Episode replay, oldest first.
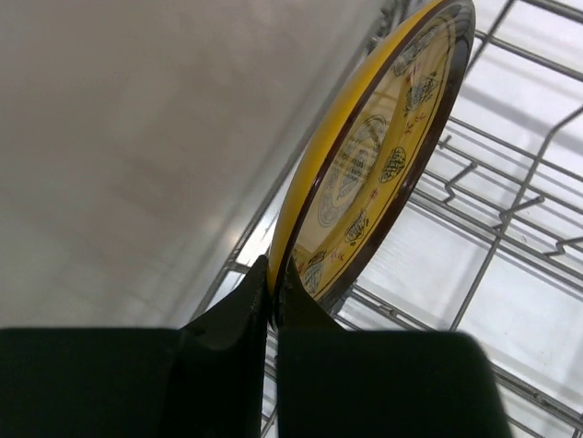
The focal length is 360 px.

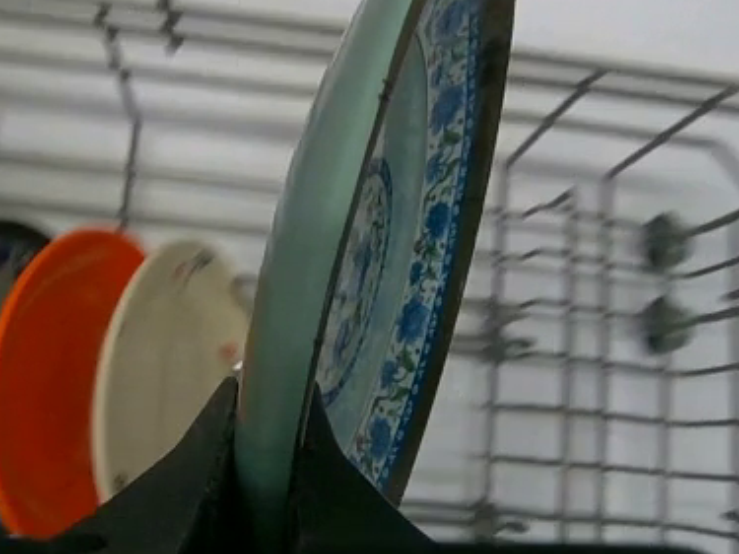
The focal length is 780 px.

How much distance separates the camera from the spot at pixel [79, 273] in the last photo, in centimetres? 33.6
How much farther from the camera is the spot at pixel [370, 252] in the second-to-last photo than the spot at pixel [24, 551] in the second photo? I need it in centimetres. 18.9
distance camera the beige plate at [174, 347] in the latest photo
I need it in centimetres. 36.2
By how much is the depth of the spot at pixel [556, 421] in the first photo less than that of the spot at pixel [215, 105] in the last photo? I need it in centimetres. 19.0
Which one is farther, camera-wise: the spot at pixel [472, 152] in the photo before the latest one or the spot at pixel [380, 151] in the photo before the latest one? spot at pixel [472, 152] in the photo before the latest one
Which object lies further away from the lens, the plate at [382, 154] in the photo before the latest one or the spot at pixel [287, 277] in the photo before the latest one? plate at [382, 154] in the photo before the latest one
